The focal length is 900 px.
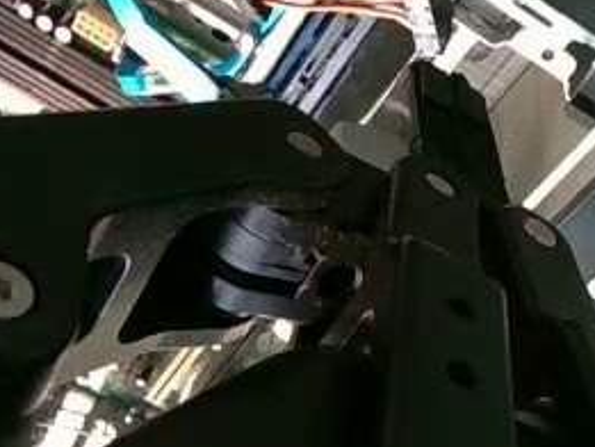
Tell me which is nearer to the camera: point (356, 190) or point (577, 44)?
point (356, 190)

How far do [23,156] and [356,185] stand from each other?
52mm

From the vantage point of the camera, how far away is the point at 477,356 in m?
0.088

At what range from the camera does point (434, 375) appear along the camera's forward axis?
0.083 meters

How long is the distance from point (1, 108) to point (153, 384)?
180mm

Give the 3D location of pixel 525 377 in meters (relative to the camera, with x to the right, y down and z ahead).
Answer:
(0.027, 0.018, 0.107)

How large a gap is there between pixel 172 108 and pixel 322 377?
1.54 inches

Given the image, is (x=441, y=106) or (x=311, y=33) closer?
(x=441, y=106)

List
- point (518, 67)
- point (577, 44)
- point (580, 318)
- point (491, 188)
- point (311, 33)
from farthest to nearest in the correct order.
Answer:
point (518, 67), point (311, 33), point (577, 44), point (491, 188), point (580, 318)

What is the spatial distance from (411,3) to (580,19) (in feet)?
0.125

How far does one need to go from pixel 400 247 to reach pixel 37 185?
0.039 metres

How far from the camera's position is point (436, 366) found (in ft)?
0.275

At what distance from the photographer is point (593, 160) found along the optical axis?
22.0 centimetres

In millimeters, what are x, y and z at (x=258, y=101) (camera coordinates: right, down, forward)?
(-5, -16, 118)

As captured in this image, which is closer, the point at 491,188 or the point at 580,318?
the point at 580,318

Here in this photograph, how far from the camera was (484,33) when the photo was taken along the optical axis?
0.221 m

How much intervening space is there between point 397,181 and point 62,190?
0.051 m

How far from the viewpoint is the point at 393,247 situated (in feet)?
0.343

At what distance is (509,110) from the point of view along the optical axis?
0.376 m

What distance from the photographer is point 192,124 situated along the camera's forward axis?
0.355ft

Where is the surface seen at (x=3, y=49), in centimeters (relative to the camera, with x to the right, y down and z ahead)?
(-13.1, -7.8, 41.1)

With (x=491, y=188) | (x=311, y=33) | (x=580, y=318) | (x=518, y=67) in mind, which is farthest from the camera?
(x=518, y=67)

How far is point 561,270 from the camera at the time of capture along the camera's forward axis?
0.122 metres
